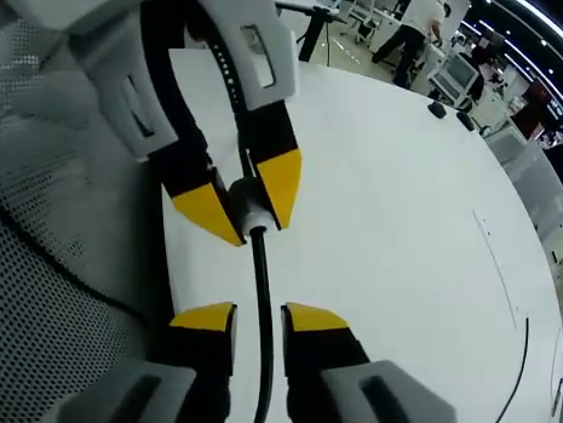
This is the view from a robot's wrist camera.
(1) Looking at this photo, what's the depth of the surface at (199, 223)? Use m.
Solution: About 0.116 m.
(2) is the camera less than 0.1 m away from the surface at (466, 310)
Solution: No.
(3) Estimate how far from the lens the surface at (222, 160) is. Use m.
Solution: About 0.287 m.
